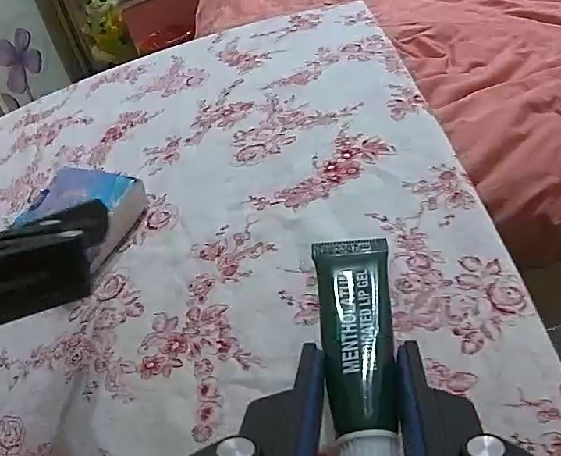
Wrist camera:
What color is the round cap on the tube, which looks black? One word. White
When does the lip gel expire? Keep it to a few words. Can't tell from the photo
How far is the green tube at pixel (357, 336) from me, looking through this camera? Round it. Write numbers in words. twelve centimetres
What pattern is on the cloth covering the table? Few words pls Reddish-pink flowers on white
